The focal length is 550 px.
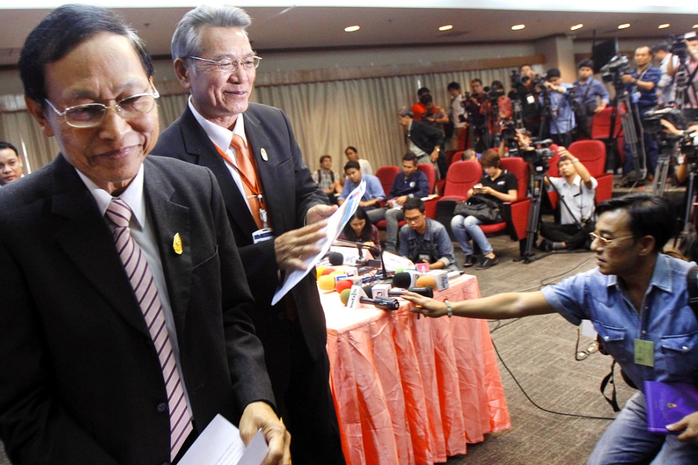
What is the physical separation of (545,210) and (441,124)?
3.60 meters

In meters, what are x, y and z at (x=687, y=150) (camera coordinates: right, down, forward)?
(2.76, -0.67, 4.48)

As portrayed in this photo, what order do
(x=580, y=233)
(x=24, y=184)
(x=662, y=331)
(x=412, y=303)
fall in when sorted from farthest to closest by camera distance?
(x=580, y=233)
(x=412, y=303)
(x=662, y=331)
(x=24, y=184)

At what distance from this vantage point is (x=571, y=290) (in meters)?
2.01

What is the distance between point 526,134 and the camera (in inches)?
246

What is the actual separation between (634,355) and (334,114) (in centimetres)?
904

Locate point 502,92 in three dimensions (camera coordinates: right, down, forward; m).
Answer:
(2.53, -2.31, 9.04)

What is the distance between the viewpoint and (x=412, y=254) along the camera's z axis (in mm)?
4906

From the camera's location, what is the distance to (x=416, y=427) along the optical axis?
94.6 inches

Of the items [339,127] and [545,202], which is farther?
[339,127]

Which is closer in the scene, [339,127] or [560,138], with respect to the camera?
[560,138]

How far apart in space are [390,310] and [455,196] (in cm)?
488

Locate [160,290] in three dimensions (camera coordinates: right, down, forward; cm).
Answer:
(-31, 10, 90)

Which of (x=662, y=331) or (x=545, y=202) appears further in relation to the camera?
(x=545, y=202)

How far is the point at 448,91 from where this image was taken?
11305mm

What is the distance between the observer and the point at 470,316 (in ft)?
7.16

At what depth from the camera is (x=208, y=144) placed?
1354 millimetres

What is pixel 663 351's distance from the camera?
1.78 metres

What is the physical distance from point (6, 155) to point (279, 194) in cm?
307

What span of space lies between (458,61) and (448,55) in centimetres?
24

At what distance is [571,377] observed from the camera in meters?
3.29

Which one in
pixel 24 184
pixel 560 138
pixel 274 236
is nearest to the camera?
pixel 24 184

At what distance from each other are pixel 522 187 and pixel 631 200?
14.5 ft
